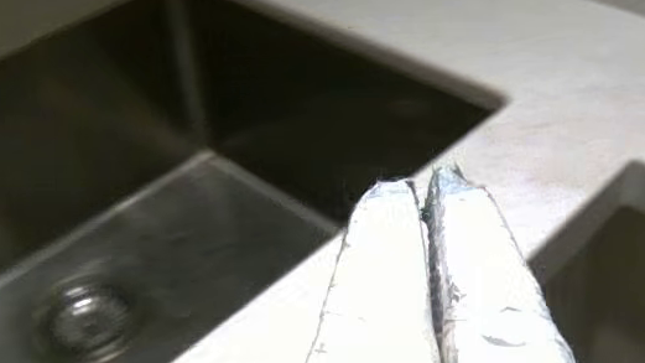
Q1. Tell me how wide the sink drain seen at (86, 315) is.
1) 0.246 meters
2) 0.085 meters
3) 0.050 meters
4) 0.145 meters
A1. 2)

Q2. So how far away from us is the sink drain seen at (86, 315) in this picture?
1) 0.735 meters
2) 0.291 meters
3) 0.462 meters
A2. 1)

